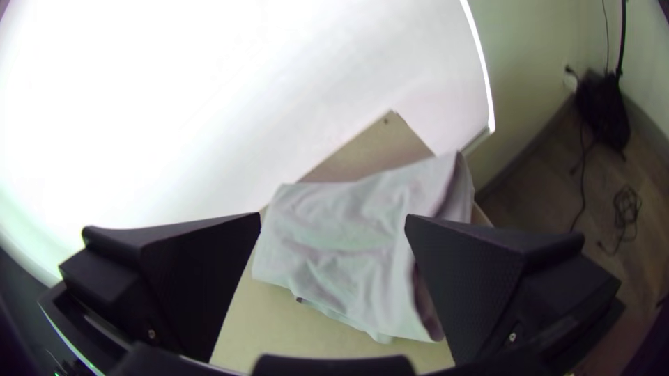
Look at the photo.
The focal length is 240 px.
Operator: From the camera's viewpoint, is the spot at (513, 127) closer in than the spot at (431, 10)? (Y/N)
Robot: N
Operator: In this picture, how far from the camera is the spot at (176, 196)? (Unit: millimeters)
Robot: 427
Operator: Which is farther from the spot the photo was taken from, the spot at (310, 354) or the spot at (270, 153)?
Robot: spot at (270, 153)
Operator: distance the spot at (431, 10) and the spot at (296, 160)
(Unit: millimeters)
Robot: 389
